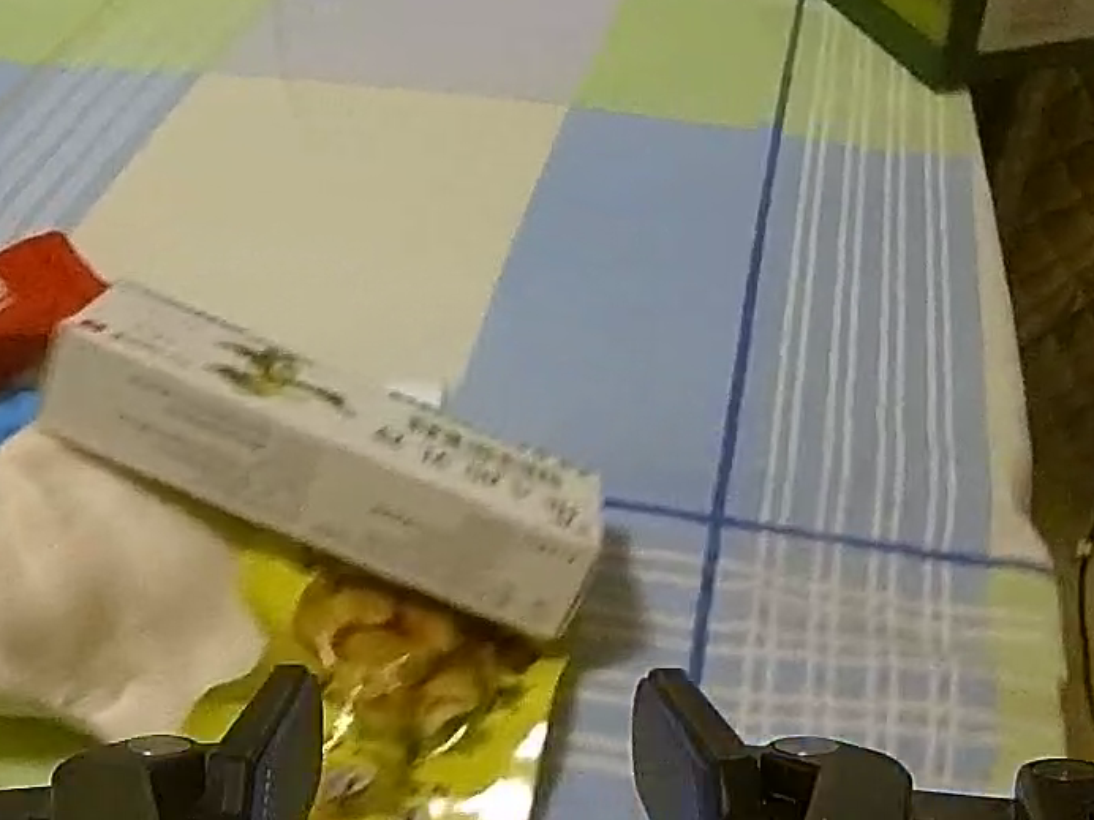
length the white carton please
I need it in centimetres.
12.7 cm
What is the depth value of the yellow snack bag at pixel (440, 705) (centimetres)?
25.2 cm
